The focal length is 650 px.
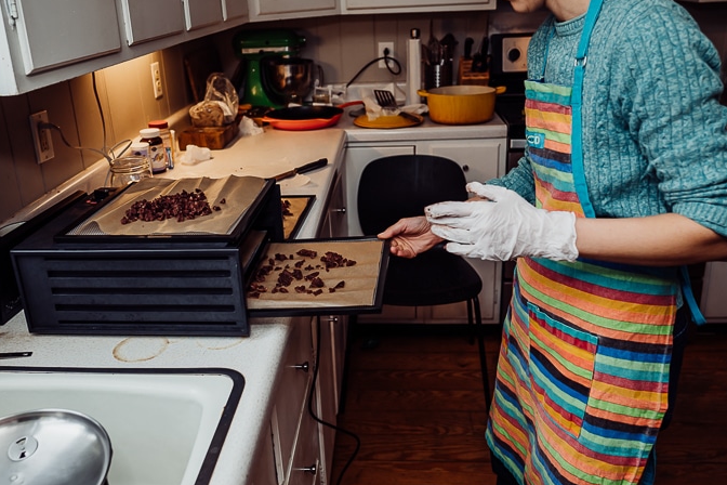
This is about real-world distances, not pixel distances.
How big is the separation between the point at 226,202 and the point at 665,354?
83cm

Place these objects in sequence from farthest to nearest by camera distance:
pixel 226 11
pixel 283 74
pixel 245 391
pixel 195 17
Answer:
pixel 283 74 → pixel 226 11 → pixel 195 17 → pixel 245 391

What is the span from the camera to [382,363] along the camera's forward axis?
271 cm

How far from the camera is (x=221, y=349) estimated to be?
1053 millimetres

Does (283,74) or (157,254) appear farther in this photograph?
(283,74)

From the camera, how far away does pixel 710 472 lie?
2090 millimetres

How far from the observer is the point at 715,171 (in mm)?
951

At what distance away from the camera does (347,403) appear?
2.45m

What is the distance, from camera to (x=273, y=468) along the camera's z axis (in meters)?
1.10

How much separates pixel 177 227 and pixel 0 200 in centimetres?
50

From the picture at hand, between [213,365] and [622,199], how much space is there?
0.73 metres

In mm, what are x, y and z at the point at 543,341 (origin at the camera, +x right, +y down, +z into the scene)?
(342, 187, 1258)

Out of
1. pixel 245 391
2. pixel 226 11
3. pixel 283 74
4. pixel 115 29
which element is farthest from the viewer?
pixel 283 74

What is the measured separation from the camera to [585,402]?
117 cm

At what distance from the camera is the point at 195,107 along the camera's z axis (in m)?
2.40

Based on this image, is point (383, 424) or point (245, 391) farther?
point (383, 424)

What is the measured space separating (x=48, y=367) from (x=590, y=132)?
952 mm

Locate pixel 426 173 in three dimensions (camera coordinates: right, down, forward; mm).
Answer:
(234, -256, 2415)

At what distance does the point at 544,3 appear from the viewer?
117cm

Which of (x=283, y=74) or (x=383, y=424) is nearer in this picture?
(x=383, y=424)

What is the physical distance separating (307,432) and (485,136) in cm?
150

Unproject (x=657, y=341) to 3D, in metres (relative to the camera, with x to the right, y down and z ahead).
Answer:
(0.51, 0.17, 1.16)

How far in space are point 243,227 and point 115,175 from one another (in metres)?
0.79
